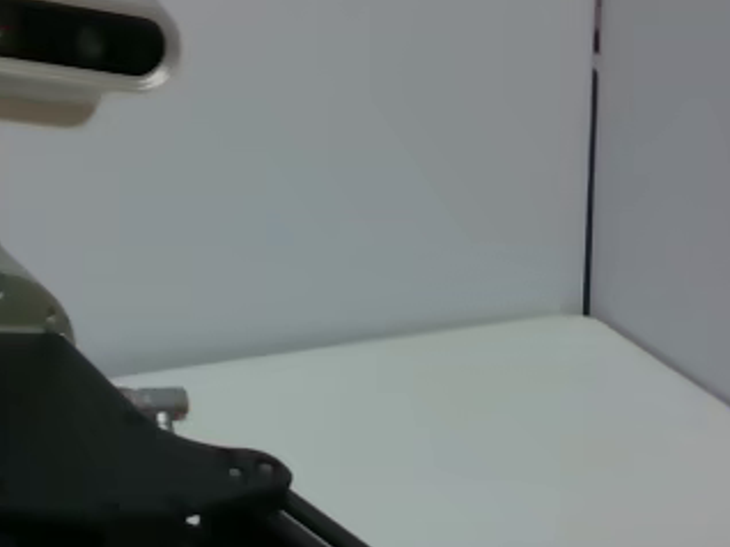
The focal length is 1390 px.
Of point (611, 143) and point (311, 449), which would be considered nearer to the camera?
point (311, 449)

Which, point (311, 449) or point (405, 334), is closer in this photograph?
point (311, 449)

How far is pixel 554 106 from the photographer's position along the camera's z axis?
0.901 meters

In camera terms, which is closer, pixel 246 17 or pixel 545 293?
pixel 246 17

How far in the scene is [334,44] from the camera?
843 mm

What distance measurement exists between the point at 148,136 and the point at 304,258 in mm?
128

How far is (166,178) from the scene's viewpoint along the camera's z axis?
32.95 inches

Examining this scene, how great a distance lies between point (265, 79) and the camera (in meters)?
0.837

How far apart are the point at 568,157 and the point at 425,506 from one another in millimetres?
310

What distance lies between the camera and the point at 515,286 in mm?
936

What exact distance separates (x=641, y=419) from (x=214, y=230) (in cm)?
27.9

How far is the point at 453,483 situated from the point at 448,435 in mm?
58

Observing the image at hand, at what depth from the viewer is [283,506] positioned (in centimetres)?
33.5

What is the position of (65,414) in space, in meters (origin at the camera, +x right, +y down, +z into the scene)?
(-0.074, 0.035, 0.338)

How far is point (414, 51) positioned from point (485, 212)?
0.118 metres

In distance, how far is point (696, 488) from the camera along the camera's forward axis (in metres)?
0.709

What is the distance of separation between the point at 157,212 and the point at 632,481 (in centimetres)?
32.4

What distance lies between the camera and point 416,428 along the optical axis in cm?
77.9

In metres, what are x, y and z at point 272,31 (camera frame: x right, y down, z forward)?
(-0.055, -0.142, 0.829)

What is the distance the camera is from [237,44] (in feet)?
2.706

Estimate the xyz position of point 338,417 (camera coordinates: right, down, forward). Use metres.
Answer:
(-0.015, 0.083, 0.797)
